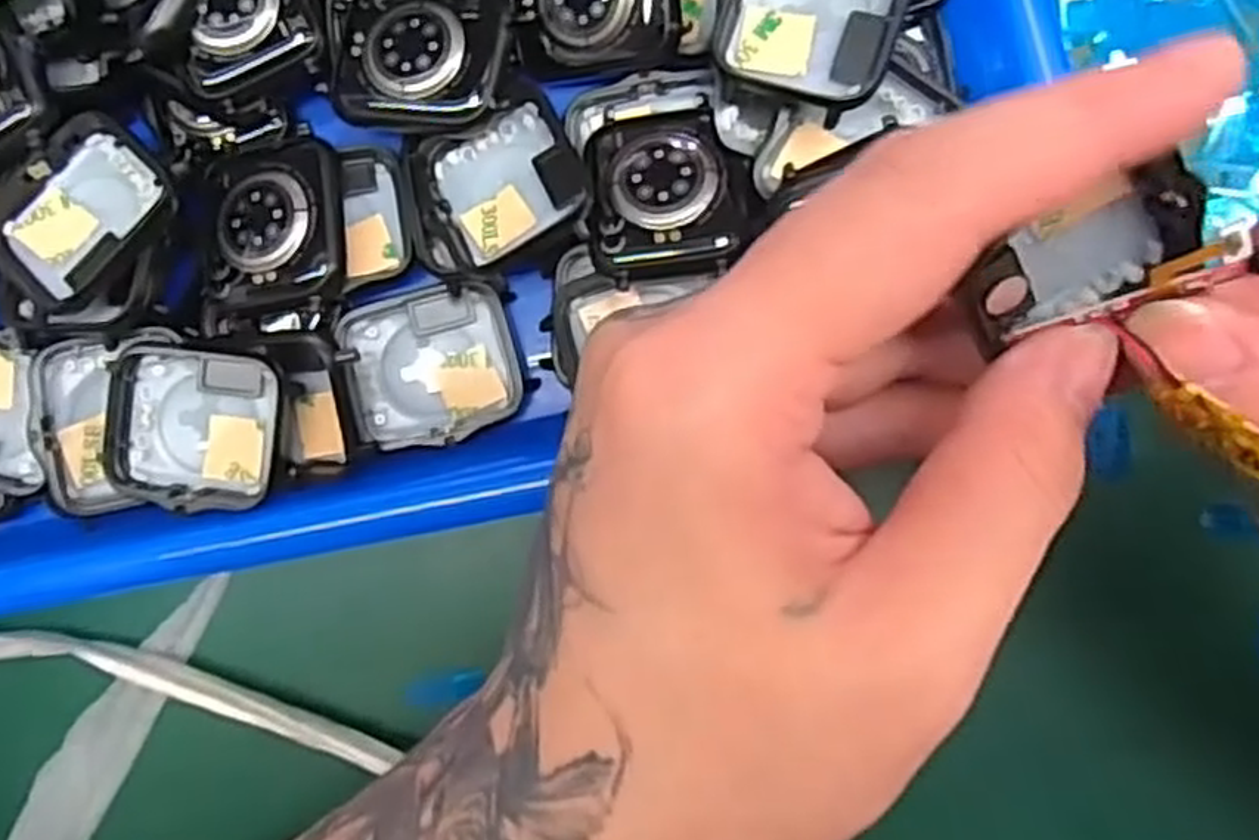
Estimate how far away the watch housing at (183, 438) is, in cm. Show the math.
Opposite edges: (106, 425), (279, 425)
True size ≈ 4.2 cm
Apparent size = 279 - 106 = 173 px
Focal length ≈ 1020 px
Distance = focal length * true size / apparent size = 1020 * 4.2 / 173 = 24.8 cm
